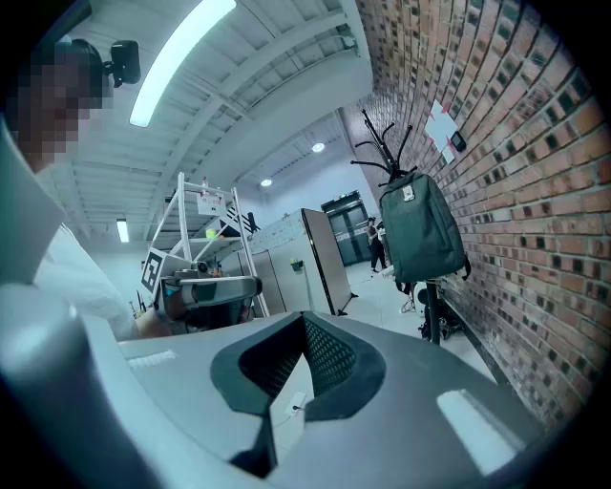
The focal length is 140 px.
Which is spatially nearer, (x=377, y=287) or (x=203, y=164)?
(x=203, y=164)

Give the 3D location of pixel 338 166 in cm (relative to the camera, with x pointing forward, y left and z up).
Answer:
(587.9, -144.7, 339.2)

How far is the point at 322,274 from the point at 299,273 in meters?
0.389

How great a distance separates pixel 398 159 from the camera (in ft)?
1.941

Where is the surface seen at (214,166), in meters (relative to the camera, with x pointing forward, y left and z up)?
(1.772, 1.346, 1.127)

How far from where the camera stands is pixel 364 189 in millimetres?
5688

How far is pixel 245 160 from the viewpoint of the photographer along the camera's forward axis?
1.706m

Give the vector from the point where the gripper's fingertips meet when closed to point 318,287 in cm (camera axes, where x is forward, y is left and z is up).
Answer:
(206.8, -20.2, -64.2)

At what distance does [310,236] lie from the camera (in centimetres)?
218.0

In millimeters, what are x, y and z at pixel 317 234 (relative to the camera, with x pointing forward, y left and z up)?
(2323, -189, 141)

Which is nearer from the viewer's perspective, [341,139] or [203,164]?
[203,164]

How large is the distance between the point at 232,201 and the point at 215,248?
541 mm

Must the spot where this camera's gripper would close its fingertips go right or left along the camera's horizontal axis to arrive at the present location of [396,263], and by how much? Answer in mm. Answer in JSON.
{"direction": "right", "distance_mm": 398}

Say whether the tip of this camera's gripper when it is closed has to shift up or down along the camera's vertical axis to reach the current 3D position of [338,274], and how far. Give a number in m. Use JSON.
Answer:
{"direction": "down", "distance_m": 0.524}

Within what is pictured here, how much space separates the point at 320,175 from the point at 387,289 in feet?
17.691

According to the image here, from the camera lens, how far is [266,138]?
1470mm

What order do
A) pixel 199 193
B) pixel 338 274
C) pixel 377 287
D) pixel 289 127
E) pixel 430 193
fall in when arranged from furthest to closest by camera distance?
pixel 377 287 → pixel 338 274 → pixel 289 127 → pixel 199 193 → pixel 430 193

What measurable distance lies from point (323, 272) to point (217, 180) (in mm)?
2187

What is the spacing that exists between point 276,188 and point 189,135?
585.0 centimetres

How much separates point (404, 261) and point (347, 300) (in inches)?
94.68

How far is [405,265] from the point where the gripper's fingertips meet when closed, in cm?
59.6

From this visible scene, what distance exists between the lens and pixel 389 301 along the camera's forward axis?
2.150m

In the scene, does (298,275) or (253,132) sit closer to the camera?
(253,132)

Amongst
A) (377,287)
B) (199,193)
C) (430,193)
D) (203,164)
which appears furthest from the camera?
(377,287)

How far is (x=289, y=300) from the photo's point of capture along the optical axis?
2.458 m

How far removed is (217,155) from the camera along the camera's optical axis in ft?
5.438

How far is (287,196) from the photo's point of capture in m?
6.591
